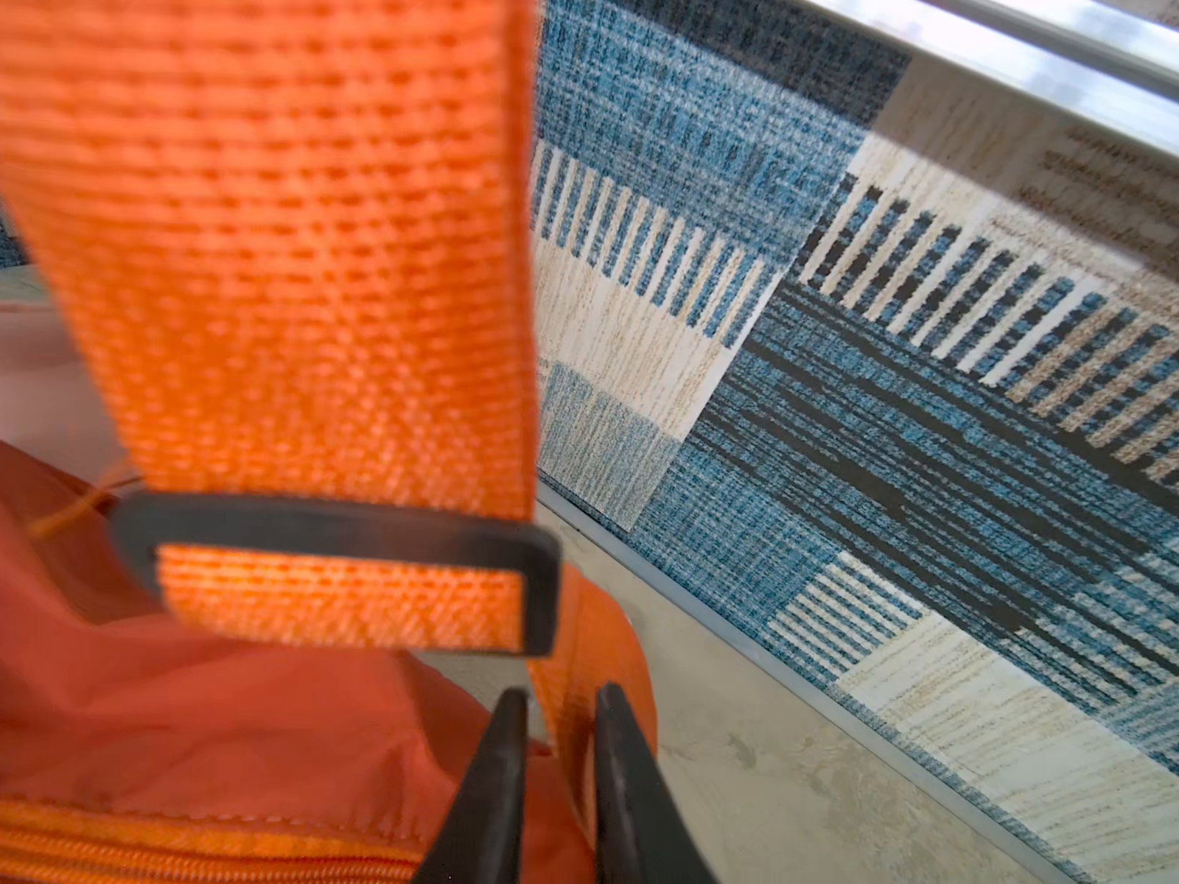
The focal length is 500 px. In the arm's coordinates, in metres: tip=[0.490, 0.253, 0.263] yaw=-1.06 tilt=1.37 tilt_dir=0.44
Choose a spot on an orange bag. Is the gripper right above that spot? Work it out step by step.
Orange bag: pixel (253, 173)
Going straight down, the gripper lands at: (565, 721)
Gap right in the picture ≈ -0.054 m
Gap up in the picture ≈ 0.005 m
Picture right, in the arm's axes = (cos(yaw), sin(yaw)) = (cos(-1.06), sin(-1.06)) = (0.489, -0.872)
Picture up, in the arm's axes = (-sin(yaw), cos(yaw)) = (0.872, 0.489)
Move = gap right × picture right + gap up × picture up = -0.054 × (0.489, -0.872) + 0.005 × (0.872, 0.489) = (-0.022, 0.050) m
Goal = tip + move = (0.490, 0.253) + (-0.022, 0.050) = (0.468, 0.303) m
Length of the move = √((-0.022)² + 0.050²) = 0.055 m
Lined up (within 0.02 m)? 0.055 ≥ 0.02, so no
